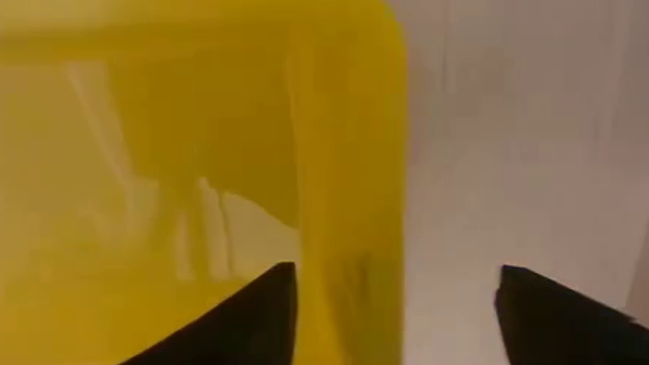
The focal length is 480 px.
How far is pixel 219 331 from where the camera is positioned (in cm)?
7.1

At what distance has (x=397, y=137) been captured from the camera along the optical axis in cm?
13.5

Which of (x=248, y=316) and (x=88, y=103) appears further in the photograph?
(x=88, y=103)

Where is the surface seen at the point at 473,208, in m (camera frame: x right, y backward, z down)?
(0.046, -0.145, 0.008)

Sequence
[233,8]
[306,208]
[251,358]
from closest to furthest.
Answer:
[251,358] < [233,8] < [306,208]

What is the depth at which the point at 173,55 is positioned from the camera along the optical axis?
124 millimetres

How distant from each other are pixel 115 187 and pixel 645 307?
179 mm

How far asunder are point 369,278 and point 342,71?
6.5 centimetres

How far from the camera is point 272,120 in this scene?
0.432 feet

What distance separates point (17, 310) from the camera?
15.1 cm

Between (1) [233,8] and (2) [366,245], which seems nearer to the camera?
(1) [233,8]

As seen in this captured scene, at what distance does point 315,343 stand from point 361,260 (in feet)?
0.114

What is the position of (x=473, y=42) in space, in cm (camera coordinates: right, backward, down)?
(4.0, -12.7, -3.7)

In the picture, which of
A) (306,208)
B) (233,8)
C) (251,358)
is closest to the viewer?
(251,358)

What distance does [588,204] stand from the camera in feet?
0.477

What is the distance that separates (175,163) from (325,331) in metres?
0.072

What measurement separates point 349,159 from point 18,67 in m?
0.086

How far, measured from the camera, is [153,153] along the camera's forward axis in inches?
5.27

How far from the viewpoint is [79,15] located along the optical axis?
121 millimetres

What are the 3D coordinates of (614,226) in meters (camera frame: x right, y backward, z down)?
(0.094, -0.148, 0.014)

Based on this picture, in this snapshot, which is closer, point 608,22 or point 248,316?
point 248,316

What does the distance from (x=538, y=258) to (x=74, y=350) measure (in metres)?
0.152

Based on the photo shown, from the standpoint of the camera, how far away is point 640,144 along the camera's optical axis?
0.138 m
